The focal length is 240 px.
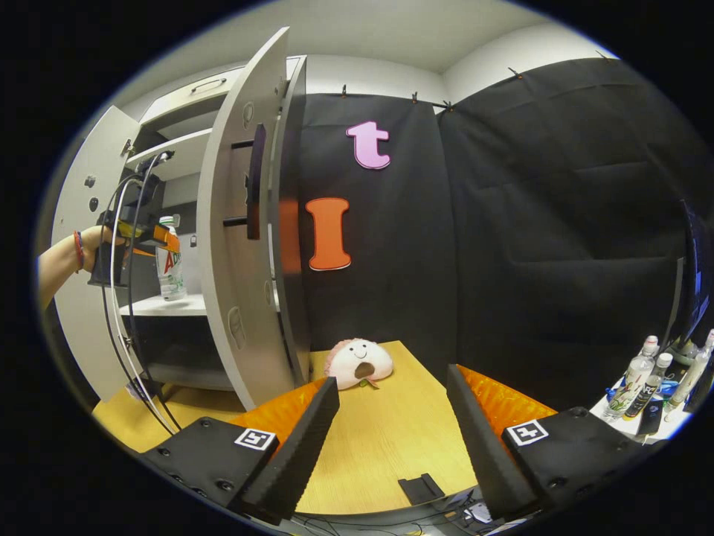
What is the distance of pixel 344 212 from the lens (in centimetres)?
94.4

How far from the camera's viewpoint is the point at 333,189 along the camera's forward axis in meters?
0.930

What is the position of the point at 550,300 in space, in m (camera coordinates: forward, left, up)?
(0.677, -0.733, -0.138)

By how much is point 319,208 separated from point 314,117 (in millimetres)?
533

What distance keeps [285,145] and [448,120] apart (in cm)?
99.8

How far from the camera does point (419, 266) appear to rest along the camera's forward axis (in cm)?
101.7

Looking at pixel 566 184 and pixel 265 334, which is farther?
pixel 566 184

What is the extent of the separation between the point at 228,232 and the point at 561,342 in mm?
1086

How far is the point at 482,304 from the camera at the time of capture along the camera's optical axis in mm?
953

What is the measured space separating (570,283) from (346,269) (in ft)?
2.924

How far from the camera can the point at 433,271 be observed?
1.030 metres

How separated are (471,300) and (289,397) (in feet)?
3.475

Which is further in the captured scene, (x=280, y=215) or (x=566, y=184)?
(x=566, y=184)

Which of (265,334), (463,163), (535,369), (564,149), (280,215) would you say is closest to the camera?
(265,334)

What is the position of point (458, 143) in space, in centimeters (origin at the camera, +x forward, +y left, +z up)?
(94.1, -47.7, 70.8)

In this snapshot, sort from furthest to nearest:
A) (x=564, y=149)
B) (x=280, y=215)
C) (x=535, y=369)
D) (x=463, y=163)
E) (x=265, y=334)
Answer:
(x=463, y=163) → (x=535, y=369) → (x=564, y=149) → (x=280, y=215) → (x=265, y=334)

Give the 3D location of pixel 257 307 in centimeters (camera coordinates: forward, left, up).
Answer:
(32.9, 15.0, -6.6)

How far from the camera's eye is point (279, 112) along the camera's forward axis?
0.418 meters

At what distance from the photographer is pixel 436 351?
1062 millimetres

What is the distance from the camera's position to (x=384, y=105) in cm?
95.2

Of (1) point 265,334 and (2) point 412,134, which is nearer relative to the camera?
(1) point 265,334

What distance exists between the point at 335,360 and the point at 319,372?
157 millimetres

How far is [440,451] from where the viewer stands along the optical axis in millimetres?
336
